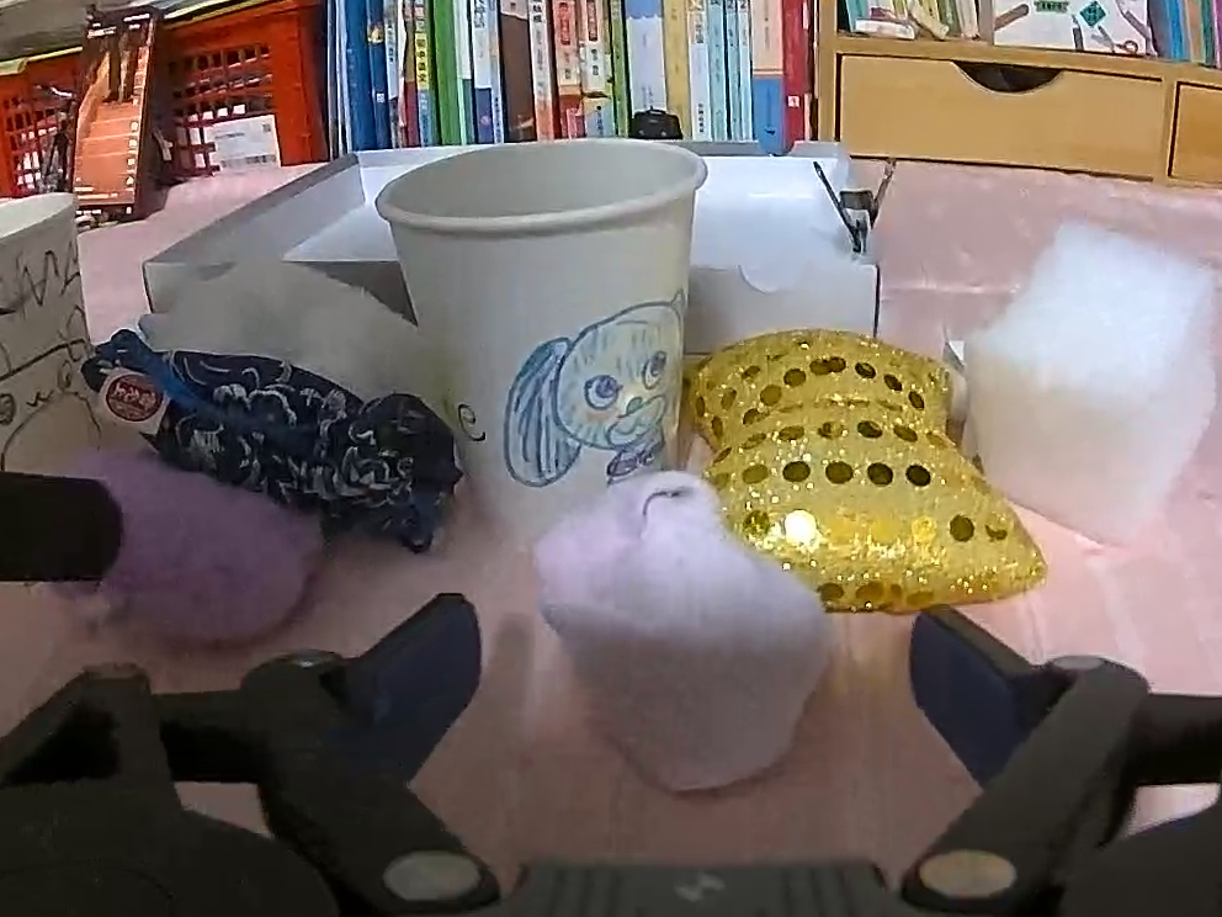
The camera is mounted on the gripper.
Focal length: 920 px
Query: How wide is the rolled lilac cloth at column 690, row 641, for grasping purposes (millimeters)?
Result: 60 mm
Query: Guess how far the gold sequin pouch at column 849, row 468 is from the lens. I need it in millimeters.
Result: 203 mm
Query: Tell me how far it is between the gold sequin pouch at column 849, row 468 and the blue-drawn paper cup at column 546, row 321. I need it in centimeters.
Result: 7 cm
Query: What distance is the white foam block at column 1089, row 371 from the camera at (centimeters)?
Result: 20 cm
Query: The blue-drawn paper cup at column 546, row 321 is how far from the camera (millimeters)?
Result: 190 mm
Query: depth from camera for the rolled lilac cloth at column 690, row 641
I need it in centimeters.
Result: 15 cm
